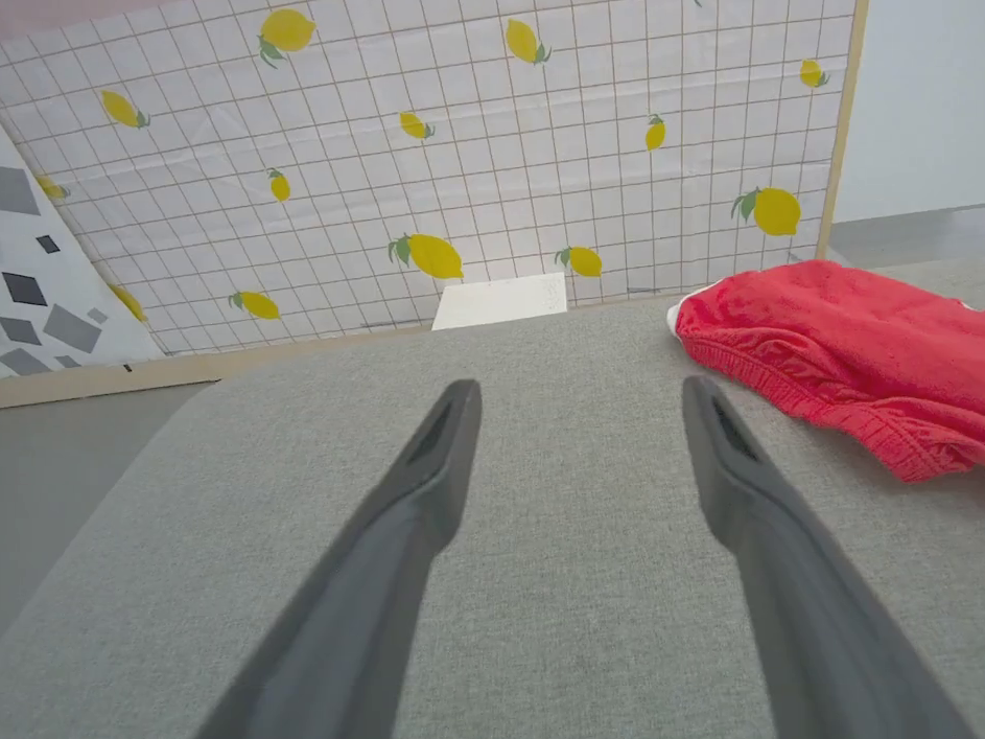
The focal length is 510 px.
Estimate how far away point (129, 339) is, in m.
0.933
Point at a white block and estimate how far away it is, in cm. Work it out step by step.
Position in the image: (505, 300)
Edges: (438, 308), (566, 293)
Size in the image = √((566 - 438)² + (308 - 293)²) = 129 px
True size ≈ 21.7 cm
Distance = focal length · true size / size in the image = 510 · 21.7 / 129 = 85.8 cm
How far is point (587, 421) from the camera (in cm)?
28.8
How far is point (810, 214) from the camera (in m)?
0.859
